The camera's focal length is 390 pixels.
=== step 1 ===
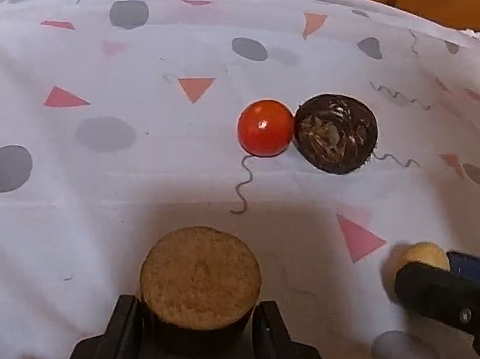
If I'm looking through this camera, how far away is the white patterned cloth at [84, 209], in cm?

15.2 centimeters

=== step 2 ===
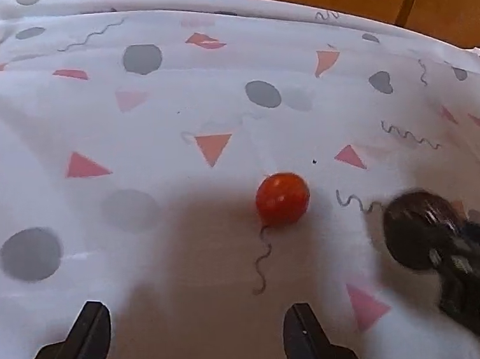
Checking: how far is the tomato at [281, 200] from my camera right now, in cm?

19.7 centimeters

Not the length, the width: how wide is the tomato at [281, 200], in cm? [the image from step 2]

3.0 centimeters

